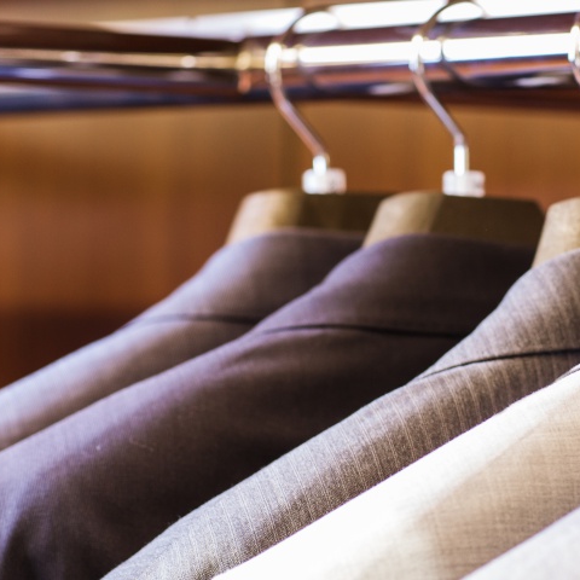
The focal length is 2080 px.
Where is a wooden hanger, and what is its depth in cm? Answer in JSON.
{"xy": [315, 180], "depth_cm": 146.0}
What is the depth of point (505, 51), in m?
1.236
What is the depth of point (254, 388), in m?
1.182
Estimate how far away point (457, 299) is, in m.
1.243
